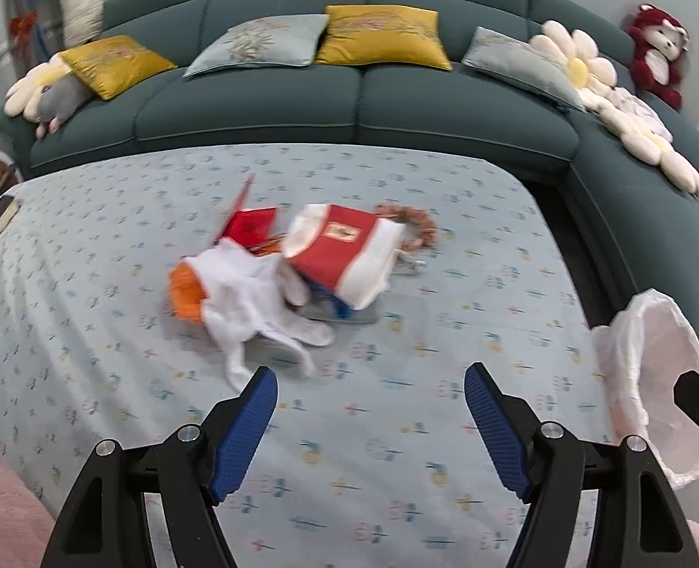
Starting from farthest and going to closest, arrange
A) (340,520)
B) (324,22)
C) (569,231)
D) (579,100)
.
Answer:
(569,231)
(324,22)
(579,100)
(340,520)

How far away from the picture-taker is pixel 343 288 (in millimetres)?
239

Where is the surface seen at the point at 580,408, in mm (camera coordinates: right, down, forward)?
(220, 121, 230)

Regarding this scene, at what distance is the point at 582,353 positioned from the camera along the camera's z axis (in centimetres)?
26.4

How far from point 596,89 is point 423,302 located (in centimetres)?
150.6

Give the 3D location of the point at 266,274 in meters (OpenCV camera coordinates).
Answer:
(-0.071, -0.008, 0.265)

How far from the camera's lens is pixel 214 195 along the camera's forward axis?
1.266 feet

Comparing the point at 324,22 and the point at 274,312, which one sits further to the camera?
the point at 324,22

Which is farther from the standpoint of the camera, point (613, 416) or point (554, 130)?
point (554, 130)

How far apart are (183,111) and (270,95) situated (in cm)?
27.2

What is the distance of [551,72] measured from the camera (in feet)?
2.34

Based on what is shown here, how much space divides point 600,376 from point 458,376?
0.557 feet

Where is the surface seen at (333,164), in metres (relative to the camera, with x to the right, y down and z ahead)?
(-0.024, -0.168, 0.428)

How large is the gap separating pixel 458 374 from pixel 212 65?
3.493 ft

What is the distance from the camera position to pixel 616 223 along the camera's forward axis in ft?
1.91

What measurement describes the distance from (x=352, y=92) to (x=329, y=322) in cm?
73.2

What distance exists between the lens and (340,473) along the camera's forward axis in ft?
0.68

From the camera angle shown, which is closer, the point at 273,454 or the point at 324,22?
the point at 273,454

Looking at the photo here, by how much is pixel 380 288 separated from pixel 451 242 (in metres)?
0.11

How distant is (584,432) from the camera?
0.21m

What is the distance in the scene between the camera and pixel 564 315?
0.957 ft

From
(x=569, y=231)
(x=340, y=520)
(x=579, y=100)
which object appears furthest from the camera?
(x=569, y=231)

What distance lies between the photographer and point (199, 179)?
406mm
